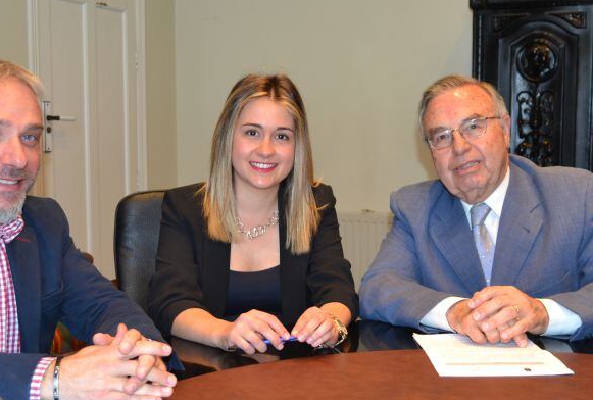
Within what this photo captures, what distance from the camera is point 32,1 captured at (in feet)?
14.6

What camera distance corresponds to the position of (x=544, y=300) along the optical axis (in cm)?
181

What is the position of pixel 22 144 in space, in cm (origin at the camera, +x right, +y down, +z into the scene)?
(-59, -12, 176)

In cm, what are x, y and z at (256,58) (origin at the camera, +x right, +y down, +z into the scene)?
(-27, -96, 562)

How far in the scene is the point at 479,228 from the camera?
2.23 meters

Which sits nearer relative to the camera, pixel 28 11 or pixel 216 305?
pixel 216 305

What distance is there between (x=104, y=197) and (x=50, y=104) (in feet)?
2.54

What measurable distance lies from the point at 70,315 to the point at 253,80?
87 cm

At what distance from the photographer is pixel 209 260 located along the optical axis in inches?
87.4

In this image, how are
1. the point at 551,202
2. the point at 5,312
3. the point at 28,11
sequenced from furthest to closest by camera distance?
the point at 28,11, the point at 551,202, the point at 5,312

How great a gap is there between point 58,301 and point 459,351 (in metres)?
0.89

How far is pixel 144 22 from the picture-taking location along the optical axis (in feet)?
18.1

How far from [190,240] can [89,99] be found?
9.89 feet

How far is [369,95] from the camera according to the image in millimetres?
5263

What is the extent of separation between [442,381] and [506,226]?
87cm

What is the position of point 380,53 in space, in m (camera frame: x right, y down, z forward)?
(0.53, -0.92, 5.21)

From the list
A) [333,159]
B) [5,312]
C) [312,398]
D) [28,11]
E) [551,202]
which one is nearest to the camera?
[312,398]

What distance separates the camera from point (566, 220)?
2.12 m

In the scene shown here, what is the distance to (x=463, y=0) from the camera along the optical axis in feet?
16.3

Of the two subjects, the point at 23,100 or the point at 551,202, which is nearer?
the point at 23,100

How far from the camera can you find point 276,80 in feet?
7.72

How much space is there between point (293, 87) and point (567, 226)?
2.76 ft
